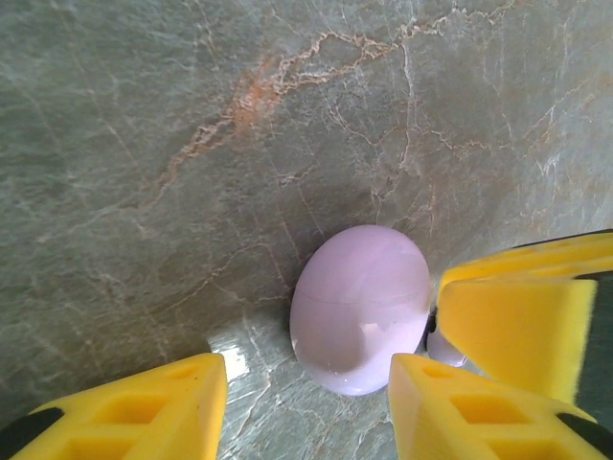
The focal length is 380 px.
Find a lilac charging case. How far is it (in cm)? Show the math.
Pixel: (358, 313)
Opposite edges: (332, 390), (386, 228)
Size in the image = √((386 − 332)² + (390 − 228)²) = 171 px
Actual size ≈ 4.7 cm
Distance = focal length × actual size ÷ size in the image = 380 × 4.7 ÷ 171 = 10.4 cm
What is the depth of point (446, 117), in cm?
14.3
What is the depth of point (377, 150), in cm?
12.1
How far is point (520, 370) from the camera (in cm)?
8.9
